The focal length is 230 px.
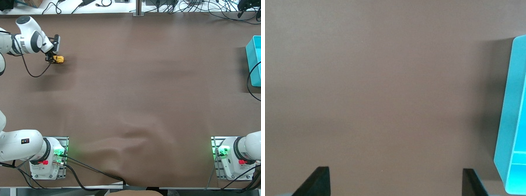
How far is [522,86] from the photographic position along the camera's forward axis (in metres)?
0.401

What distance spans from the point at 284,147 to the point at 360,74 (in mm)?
265

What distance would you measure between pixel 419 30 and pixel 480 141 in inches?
11.60

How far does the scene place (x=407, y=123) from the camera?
0.532m

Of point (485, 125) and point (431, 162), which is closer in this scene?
point (485, 125)

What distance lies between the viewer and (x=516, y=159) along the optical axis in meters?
0.529

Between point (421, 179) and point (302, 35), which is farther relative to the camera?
point (421, 179)

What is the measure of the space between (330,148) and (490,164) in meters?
0.390

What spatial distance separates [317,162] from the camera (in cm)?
57.5

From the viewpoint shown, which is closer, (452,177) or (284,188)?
(452,177)

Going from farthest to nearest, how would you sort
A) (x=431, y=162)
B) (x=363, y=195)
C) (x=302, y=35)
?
(x=363, y=195) > (x=431, y=162) > (x=302, y=35)

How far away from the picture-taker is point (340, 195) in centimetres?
59.3

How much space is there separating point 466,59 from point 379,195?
0.398 metres

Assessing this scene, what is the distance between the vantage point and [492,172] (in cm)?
54.4

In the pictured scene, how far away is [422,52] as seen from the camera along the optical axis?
0.490 meters

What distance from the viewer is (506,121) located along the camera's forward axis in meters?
0.469

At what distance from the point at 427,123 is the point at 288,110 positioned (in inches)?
12.81

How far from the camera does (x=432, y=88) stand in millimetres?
507

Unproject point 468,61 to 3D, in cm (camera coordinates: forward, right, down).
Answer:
(48.6, 16.0, -8.0)

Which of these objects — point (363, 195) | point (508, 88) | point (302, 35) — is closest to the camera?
point (508, 88)

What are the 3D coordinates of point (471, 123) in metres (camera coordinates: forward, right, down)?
(0.519, 0.179, 0.059)

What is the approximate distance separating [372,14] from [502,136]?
389 mm

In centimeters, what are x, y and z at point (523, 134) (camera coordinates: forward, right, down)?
(51.4, 30.3, 8.7)
